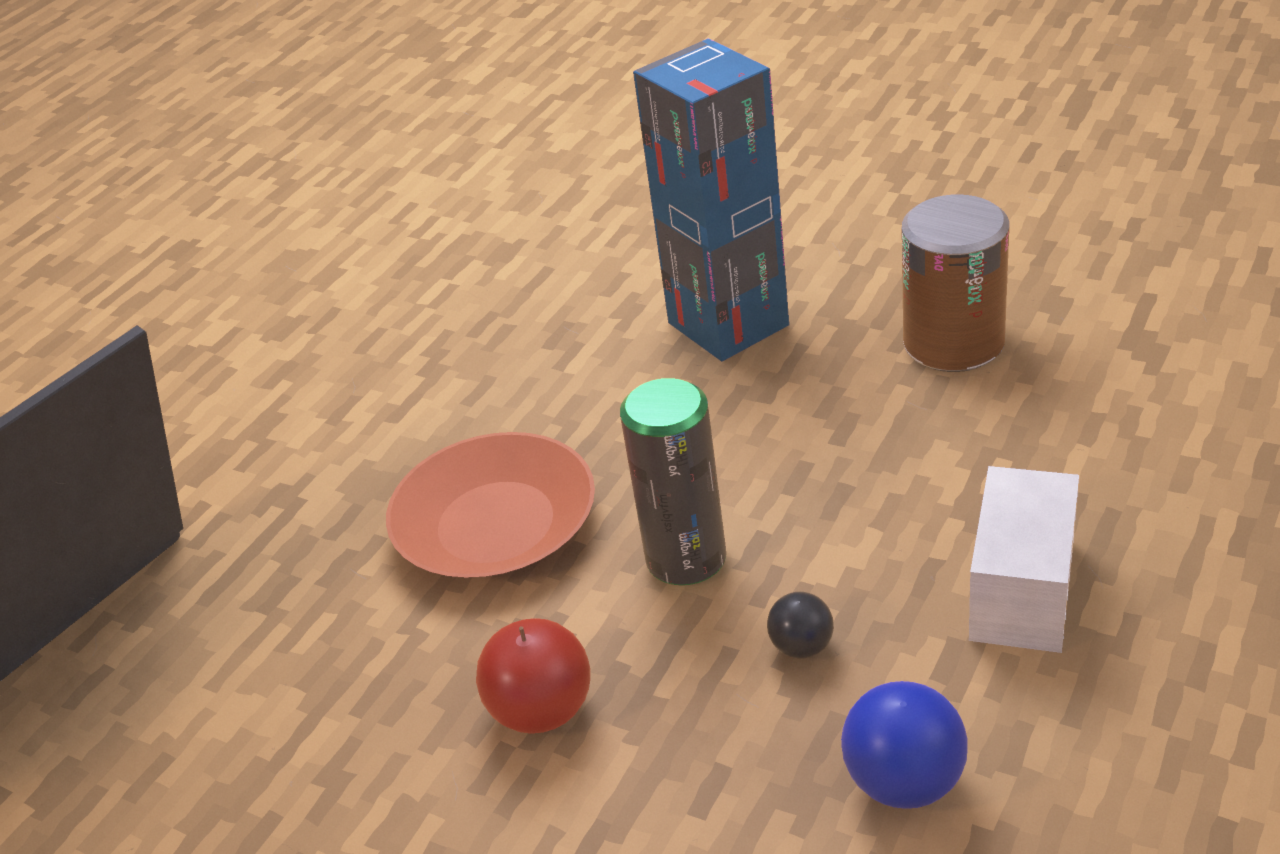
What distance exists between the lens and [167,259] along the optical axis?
52.79 inches

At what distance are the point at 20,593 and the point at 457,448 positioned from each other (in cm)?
30.0

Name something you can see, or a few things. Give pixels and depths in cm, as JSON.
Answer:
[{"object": "ball", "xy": [904, 744], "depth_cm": 75.7}]

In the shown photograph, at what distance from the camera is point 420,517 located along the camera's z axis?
3.319 ft

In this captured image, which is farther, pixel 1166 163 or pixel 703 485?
pixel 1166 163

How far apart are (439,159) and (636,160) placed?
0.645 feet

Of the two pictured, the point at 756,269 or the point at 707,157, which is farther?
the point at 756,269

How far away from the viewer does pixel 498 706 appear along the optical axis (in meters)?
0.838

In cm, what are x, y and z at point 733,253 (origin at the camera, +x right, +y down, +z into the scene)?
(6.8, -12.6, 107.0)

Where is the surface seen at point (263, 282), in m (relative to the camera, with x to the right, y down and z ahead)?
(-0.330, -0.127, 1.290)

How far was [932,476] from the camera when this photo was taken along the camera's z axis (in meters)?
0.994

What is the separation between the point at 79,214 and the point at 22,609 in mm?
609

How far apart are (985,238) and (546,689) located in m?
0.438

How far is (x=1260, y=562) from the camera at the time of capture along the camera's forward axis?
0.899m

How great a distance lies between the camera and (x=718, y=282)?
1076 mm

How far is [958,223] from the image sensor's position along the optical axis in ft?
3.367

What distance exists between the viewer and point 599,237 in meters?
1.277

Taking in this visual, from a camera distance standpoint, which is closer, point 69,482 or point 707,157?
point 69,482
